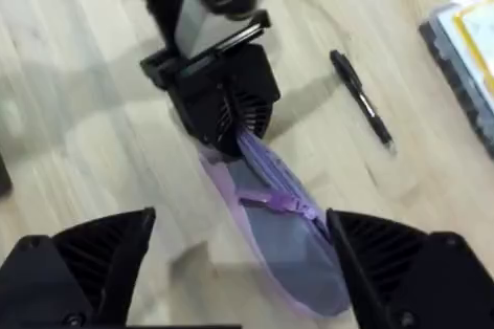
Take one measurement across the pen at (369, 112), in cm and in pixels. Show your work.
Actual size: about 14.3 cm
Edge pixels: (333, 50), (394, 154)
Size in the image = sqrt((394 - 333)^2 + (154 - 50)^2) = 121 px
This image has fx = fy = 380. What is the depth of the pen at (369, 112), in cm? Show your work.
Depth = focal length * actual size / size in the image = 380 * 14.3 / 121 = 44.9 cm
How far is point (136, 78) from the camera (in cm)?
45.7
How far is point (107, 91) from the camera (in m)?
0.454
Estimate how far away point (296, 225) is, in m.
0.349
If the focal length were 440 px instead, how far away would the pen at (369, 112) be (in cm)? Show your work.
Depth = focal length * actual size / size in the image = 440 * 14.3 / 121 = 52.0 cm
